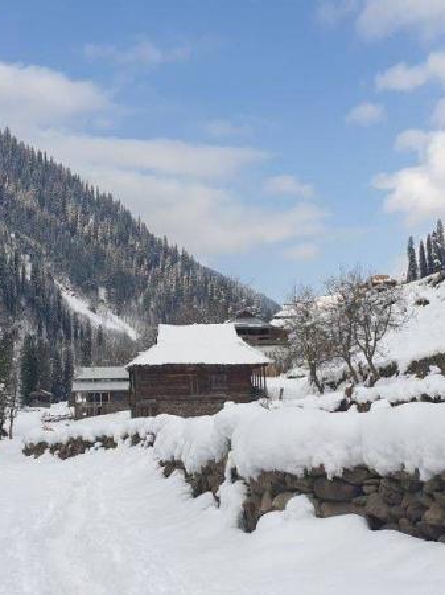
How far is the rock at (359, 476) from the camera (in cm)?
759.8
